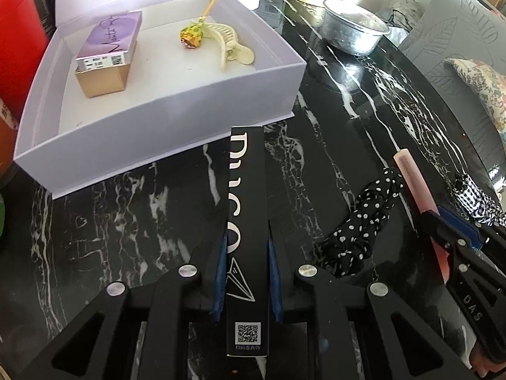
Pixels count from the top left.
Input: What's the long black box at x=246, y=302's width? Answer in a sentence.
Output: The long black box at x=246, y=302 is approximately 0.7 inches in width.
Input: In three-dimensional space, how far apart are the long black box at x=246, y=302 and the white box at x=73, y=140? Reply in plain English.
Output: Straight-line distance, the long black box at x=246, y=302 to the white box at x=73, y=140: 5.3 inches.
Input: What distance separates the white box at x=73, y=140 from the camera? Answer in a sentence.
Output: Measured from the camera, the white box at x=73, y=140 is 4.7 inches away.
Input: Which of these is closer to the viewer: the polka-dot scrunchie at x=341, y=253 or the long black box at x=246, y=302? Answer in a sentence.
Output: Between the long black box at x=246, y=302 and the polka-dot scrunchie at x=341, y=253, the nearer to the camera turns out to be the long black box.
